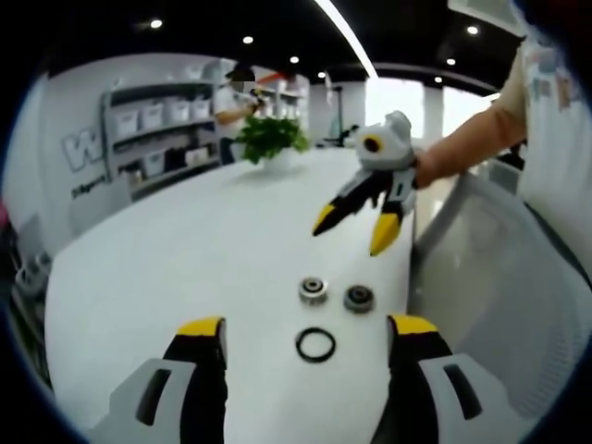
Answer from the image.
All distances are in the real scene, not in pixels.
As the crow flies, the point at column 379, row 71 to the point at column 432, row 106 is 158 cm.
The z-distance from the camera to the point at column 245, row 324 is 23 cm.
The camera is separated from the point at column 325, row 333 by 22 cm.
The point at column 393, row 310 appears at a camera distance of 24 cm.
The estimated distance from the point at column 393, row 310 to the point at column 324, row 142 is 215 cm.
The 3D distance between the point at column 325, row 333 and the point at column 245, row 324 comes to 11 cm.
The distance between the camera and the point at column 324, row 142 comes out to 209 cm.
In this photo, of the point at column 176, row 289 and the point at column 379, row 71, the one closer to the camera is the point at column 176, row 289.
